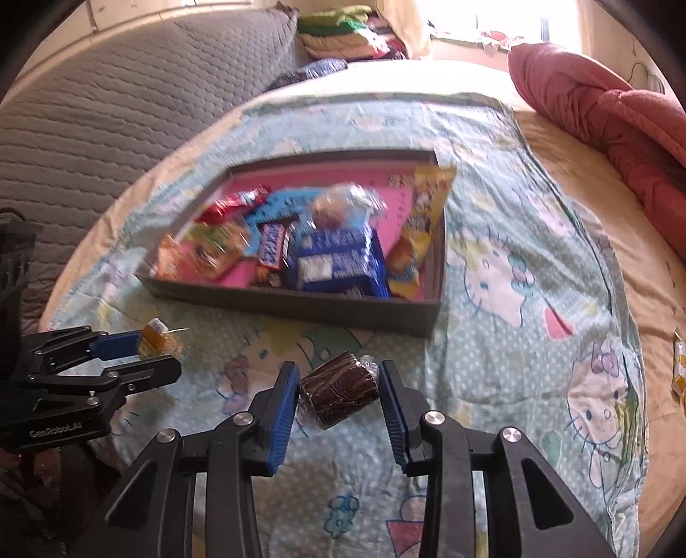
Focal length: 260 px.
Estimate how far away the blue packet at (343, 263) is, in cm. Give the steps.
True size: about 6.5 cm
Edges: (293, 268), (383, 260)
Apparent size = sqrt((383 - 293)^2 + (268 - 260)^2) = 90 px
Depth = focal length * true size / apparent size = 260 * 6.5 / 90 = 18.8 cm
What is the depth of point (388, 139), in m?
0.357
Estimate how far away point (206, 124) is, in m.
0.699
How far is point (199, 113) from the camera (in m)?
0.655
